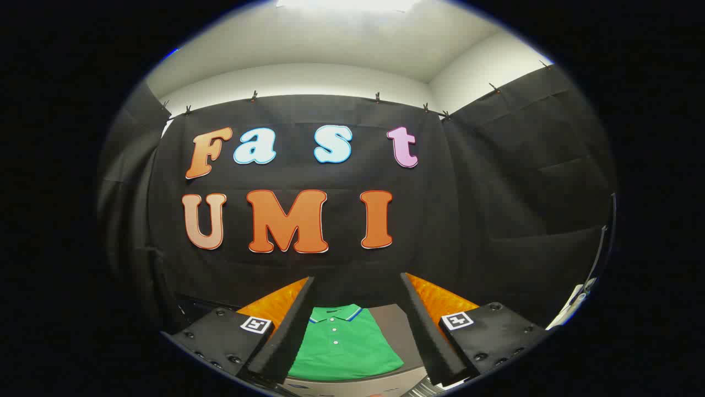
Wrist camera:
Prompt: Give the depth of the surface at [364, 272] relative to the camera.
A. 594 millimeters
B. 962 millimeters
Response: B

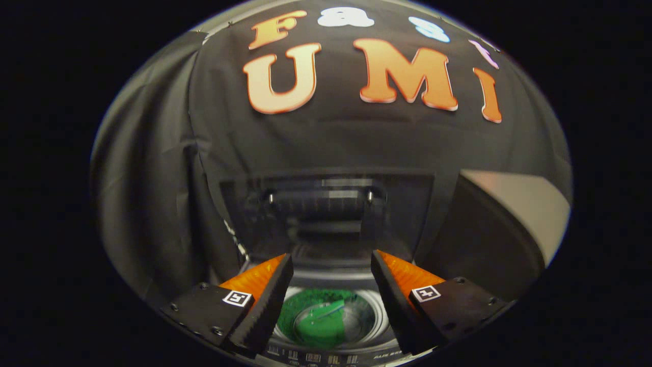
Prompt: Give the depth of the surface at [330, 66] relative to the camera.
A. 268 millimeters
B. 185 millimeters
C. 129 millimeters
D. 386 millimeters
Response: D

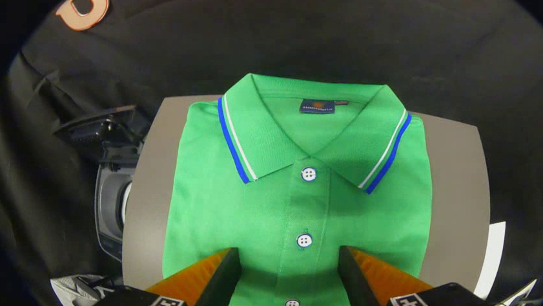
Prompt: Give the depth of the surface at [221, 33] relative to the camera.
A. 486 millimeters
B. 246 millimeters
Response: A

